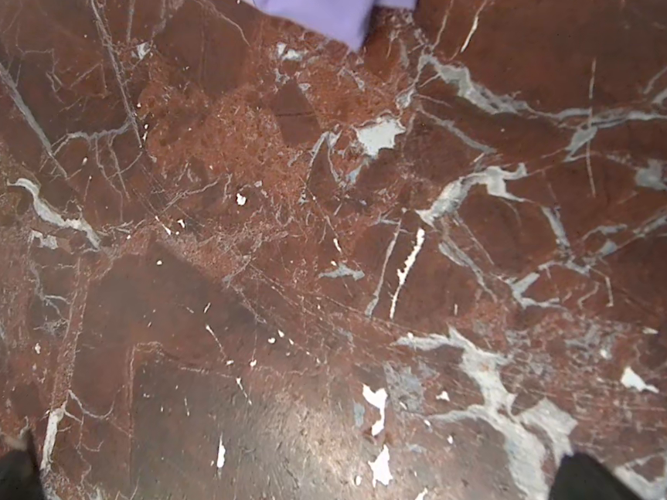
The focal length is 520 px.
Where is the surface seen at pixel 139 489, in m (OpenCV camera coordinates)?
(-0.103, 0.116, 0.284)

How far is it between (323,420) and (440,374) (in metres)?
0.055

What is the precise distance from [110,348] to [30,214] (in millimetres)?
125

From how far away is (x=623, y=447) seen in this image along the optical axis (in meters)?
0.177

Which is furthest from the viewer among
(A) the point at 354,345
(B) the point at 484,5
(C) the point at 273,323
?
(C) the point at 273,323

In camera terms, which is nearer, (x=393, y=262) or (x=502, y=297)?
(x=502, y=297)

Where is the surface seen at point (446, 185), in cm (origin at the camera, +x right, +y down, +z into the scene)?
(4.3, -2.4, 20.6)

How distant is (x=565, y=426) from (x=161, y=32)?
0.889 feet

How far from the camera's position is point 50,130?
13.63 inches

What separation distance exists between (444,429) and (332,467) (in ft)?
0.170

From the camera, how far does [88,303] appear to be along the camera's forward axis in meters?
0.314

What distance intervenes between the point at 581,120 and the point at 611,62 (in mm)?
20

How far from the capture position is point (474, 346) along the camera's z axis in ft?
0.656

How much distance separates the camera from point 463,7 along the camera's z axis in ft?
0.666

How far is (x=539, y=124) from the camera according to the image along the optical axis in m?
0.189

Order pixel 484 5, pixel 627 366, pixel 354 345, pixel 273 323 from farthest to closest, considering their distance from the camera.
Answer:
pixel 273 323 > pixel 354 345 > pixel 484 5 > pixel 627 366

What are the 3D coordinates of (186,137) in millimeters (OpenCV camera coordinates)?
(-82, -59, 278)

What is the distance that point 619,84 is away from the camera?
0.177 metres

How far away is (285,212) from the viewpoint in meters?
0.243

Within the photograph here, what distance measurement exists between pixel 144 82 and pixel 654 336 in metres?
0.272

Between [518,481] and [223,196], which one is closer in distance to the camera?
[518,481]

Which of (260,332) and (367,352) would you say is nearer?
(367,352)

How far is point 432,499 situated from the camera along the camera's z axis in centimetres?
20.7
